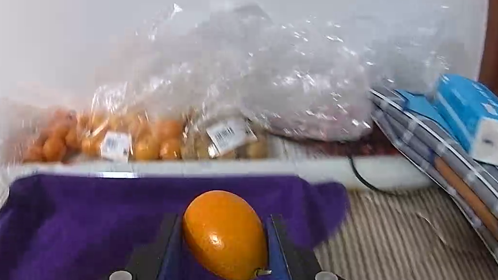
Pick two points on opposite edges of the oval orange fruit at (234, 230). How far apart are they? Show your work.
True size ≈ 3.0 cm
Edges: (196, 258), (257, 214)
Apparent size = √((257 − 196)² + (258 − 214)²) = 75 px
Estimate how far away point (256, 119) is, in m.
0.338
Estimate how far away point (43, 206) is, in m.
0.319
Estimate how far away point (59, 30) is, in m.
0.398
